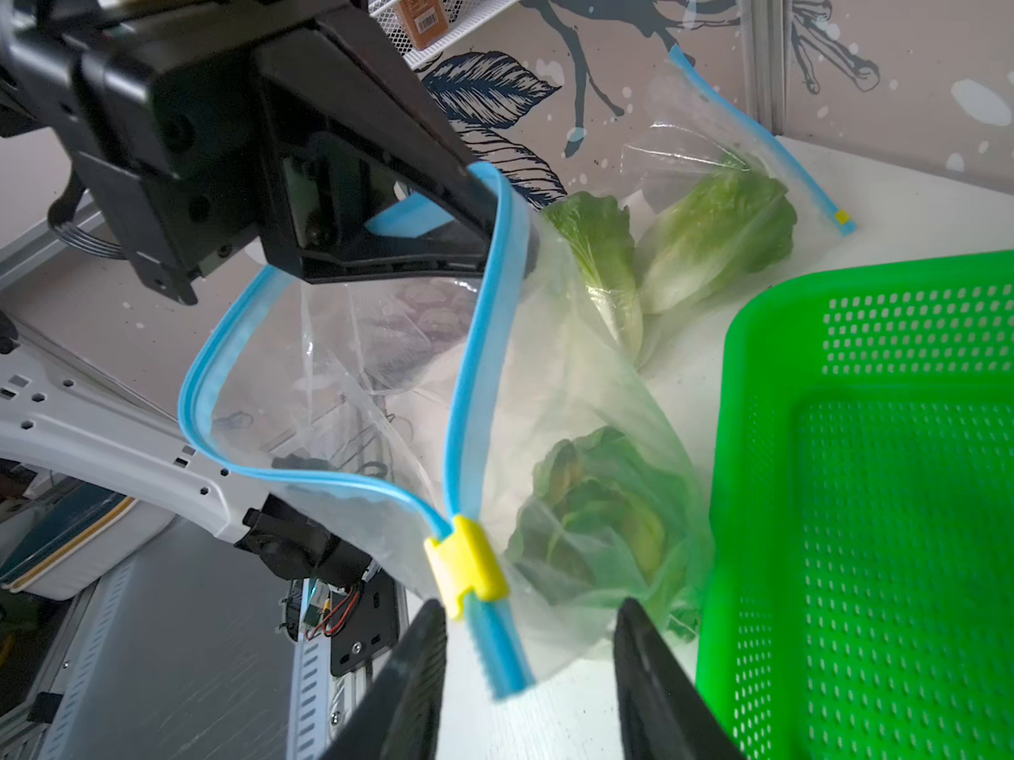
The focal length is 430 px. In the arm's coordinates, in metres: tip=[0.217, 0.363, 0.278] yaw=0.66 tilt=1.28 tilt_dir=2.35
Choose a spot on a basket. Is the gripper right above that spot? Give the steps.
Basket: at (917, 605)
Where the gripper would land: (527, 618)
Offset right in the picture ≈ 0.161 m
Offset up in the picture ≈ 0.065 m
Picture right, in the arm's axes = (cos(yaw), sin(yaw)) = (cos(0.66), sin(0.66)) = (0.790, 0.613)
Picture up, in the arm's axes = (-sin(yaw), cos(yaw)) = (-0.613, 0.790)
Move = offset right × picture right + offset up × picture up = 0.161 × (0.790, 0.613) + 0.065 × (-0.613, 0.790) = (0.087, 0.150) m
Target = tip + move = (0.217, 0.363) + (0.087, 0.150) = (0.304, 0.513) m
Length of the move = √(0.087² + 0.150²) = 0.173 m
Lined up (within 0.02 m)? 0.173 ≥ 0.02, so no
